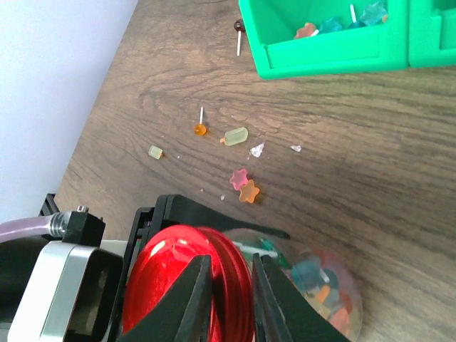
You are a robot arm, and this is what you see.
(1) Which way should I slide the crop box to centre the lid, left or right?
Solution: left
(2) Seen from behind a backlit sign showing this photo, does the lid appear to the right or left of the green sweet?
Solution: right
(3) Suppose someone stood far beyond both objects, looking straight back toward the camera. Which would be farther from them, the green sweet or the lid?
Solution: the lid
